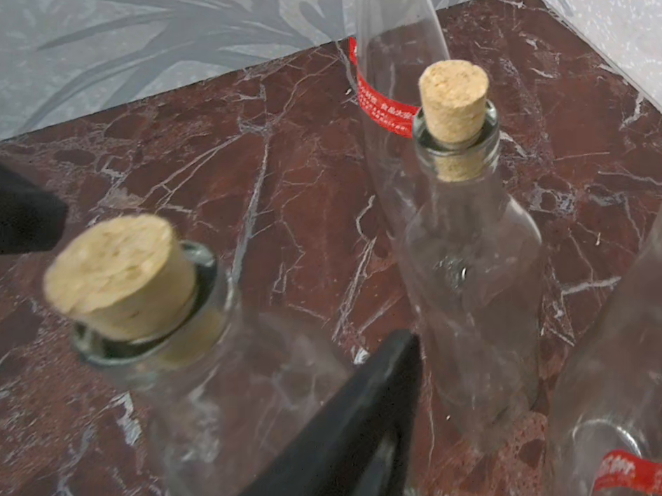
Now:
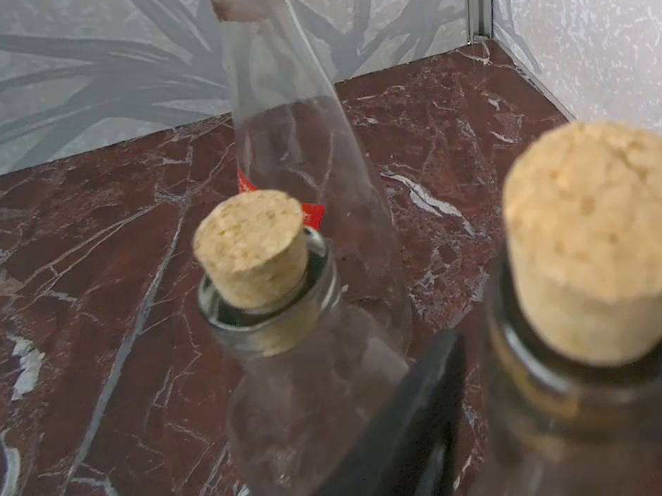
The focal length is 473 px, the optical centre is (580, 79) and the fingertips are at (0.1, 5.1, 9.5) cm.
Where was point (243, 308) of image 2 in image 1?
[448, 142]
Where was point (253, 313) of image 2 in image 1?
[453, 147]
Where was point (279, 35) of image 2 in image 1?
out of view
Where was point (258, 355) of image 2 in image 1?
[453, 181]
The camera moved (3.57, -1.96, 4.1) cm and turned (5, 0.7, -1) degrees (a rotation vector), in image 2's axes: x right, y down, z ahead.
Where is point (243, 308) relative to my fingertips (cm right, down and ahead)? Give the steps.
In image 1: (448, 142)
Lens distortion: small
With the camera's turn undone = (448, 142) rotated by (-5, -0.7, 1) degrees = (438, 182)
Disparity in x = 438 - 243 = 195 px
Pixels from centre = 438 - 580 = -142 px
Depth = (focal length × move right - pixels from centre × move ahead) / disparity = (473 × 3.57 - (-142) × 4.1) / 195 = (1688.61 - (-582.2)) / 195 = 2270.81 / 195 = 11.6 cm
Right of the camera ≈ -8.3 cm
Down from the camera ≈ 5.2 cm
From the fingertips = (right, down, depth) - fingertips = (-8.3, 5.2, 11.6) - (0.1, 5.1, 9.5) = (-8.4, 0.1, 2.1) cm
If I closed now, would that point be between the fingertips? no
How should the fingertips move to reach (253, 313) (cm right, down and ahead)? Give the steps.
In image 1: (453, 147)
Lens distortion: small
With the camera's turn undone = (453, 147) rotated by (-5, -0.7, 1) degrees = (443, 188)
Disparity in x = 443 - 253 = 190 px
Pixels from centre = 443 - 580 = -137 px
Depth = (focal length × move right - pixels from centre × move ahead) / disparity = (473 × 3.57 - (-137) × 4.1) / 190 = (1688.61 - (-561.7)) / 190 = 2250.31 / 190 = 11.8 cm
Right of the camera ≈ -8.2 cm
Down from the camera ≈ 5.4 cm
From the fingertips = (right, down, depth) - fingertips = (-8.2, 5.4, 11.8) - (0.1, 5.1, 9.5) = (-8.3, 0.3, 2.3) cm
If I closed now, would that point be between the fingertips? no
